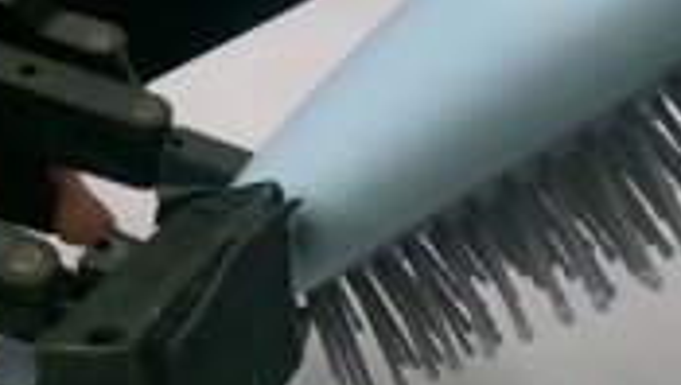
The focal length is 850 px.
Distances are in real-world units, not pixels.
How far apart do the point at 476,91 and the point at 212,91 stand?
360mm

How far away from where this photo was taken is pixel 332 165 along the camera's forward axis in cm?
10.7

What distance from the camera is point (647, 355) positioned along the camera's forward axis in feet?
0.64

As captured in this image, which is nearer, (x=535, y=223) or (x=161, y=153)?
(x=535, y=223)

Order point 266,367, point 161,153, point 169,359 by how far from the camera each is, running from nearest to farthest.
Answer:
point 169,359, point 266,367, point 161,153

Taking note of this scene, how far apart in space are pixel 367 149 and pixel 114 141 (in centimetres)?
8.4

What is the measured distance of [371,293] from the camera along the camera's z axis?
4.99 inches

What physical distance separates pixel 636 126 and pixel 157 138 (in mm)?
102

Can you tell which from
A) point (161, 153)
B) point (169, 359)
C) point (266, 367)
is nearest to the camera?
point (169, 359)

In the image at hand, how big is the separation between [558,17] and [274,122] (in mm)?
300

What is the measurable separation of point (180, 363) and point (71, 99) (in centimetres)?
11.2

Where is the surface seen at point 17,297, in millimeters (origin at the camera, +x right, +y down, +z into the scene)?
(-51, 17, 148)

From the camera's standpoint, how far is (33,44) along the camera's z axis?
7.31 inches

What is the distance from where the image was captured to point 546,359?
0.685ft

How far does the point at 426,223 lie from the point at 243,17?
1.02m

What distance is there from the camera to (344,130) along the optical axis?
0.11 metres

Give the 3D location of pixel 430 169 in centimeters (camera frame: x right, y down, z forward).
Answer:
(1.1, -0.3, 10.5)

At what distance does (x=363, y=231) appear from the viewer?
0.10 metres

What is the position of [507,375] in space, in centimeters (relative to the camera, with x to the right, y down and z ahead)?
(4.3, 4.7, 21.1)

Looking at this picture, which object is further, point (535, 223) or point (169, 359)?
point (535, 223)

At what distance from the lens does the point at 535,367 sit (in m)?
0.21

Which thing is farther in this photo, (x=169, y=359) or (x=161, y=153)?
(x=161, y=153)

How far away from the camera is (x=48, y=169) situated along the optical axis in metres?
0.20
